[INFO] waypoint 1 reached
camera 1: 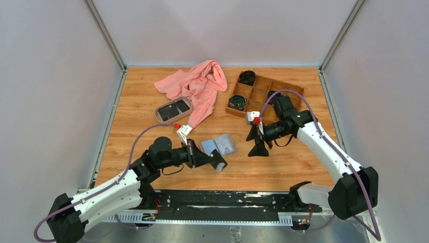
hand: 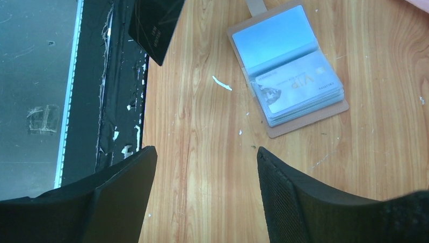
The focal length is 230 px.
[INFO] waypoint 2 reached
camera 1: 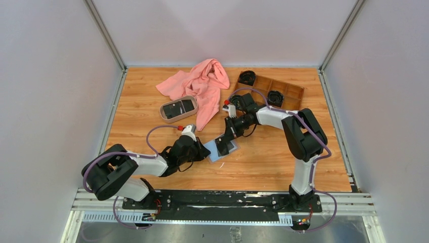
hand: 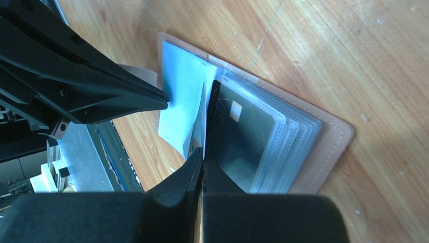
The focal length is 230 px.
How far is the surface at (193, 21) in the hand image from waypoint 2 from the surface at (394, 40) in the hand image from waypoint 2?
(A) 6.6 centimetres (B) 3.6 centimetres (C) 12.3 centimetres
(C) 12.3 centimetres
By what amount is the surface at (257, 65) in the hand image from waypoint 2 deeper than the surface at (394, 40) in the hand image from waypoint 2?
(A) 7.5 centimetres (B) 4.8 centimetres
(B) 4.8 centimetres
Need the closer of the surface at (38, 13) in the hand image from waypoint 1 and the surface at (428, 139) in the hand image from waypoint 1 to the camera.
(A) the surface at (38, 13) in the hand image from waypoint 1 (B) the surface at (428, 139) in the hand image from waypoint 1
(B) the surface at (428, 139) in the hand image from waypoint 1
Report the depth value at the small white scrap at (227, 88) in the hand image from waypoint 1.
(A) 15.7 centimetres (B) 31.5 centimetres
(B) 31.5 centimetres
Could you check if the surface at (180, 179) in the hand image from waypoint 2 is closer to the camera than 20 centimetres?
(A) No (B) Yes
(B) Yes
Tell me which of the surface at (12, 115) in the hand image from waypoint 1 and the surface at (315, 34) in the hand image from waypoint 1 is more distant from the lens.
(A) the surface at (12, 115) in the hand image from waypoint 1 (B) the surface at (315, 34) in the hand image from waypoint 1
(A) the surface at (12, 115) in the hand image from waypoint 1
